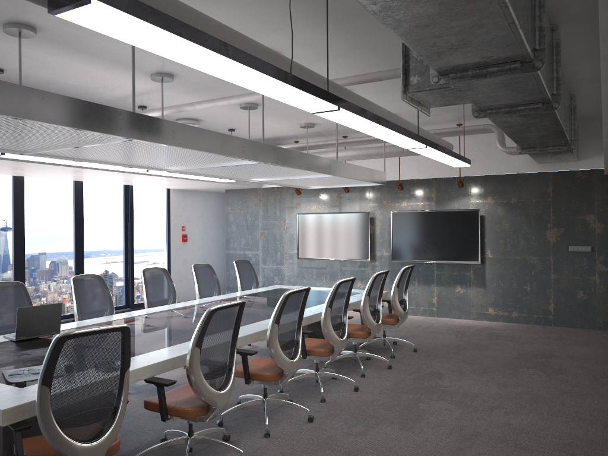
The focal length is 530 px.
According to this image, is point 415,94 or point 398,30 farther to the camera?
point 415,94

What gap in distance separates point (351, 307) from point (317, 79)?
9.94ft

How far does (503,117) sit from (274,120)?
4.15 m

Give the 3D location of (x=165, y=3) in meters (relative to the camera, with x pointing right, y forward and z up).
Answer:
(-0.73, 2.78, 1.18)

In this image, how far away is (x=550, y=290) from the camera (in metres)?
8.65

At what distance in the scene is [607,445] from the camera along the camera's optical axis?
13.0ft

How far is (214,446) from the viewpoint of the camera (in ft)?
13.1

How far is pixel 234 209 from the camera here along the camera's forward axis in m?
11.9

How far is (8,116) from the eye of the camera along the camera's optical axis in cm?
294

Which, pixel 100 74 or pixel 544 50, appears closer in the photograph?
pixel 544 50

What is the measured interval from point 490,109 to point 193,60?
3.00 m

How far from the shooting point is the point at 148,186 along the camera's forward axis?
10.8 meters

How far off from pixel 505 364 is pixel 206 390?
4190mm

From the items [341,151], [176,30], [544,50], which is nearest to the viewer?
[176,30]

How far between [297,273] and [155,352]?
286 inches

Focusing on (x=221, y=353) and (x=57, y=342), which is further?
(x=221, y=353)

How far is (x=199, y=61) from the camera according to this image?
250 centimetres

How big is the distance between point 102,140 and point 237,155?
4.10ft

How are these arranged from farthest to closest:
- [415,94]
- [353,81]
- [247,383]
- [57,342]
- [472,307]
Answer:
[472,307] > [353,81] > [247,383] > [415,94] > [57,342]

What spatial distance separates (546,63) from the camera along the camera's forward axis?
3932 mm

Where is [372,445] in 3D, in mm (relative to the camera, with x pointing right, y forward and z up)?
(520, 3993, -1650)

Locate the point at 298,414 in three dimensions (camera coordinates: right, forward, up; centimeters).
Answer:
(-5, 468, -166)

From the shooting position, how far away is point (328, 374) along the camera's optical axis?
17.6ft
